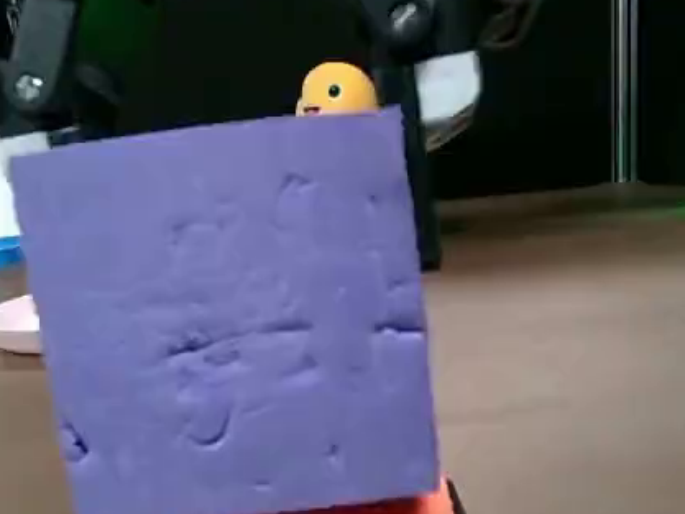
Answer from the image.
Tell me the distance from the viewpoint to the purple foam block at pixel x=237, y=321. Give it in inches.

3.6 in.

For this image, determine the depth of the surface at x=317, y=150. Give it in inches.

3.6 in.

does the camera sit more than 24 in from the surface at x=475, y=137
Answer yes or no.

Yes.

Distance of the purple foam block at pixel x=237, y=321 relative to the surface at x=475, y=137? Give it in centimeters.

133.0 cm.

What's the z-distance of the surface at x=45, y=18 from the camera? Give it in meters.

0.149 m.

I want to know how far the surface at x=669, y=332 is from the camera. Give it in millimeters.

372 mm.

